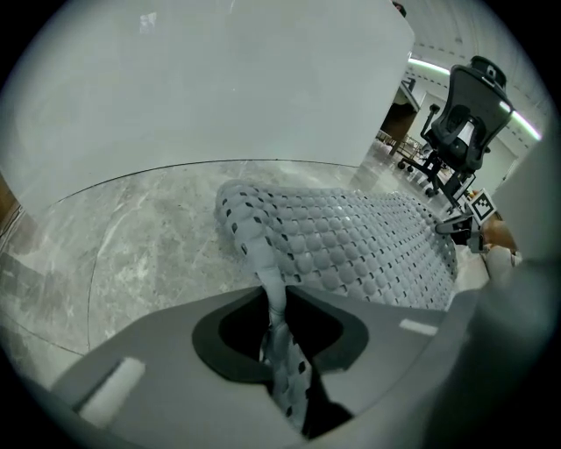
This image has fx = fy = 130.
The camera is separated from the surface at (x=300, y=108) by 25.6 centimeters.
The estimated distance from the surface at (x=300, y=108) to the surface at (x=176, y=228) is 35.6 centimeters.
In this image, the depth of the surface at (x=332, y=115) is roughly 28.8 centimeters.
The camera sees the surface at (x=198, y=190) at a depth of 21.3 centimeters.
Seen from the camera, the surface at (x=308, y=187) lies at a depth of 28.7 centimeters.
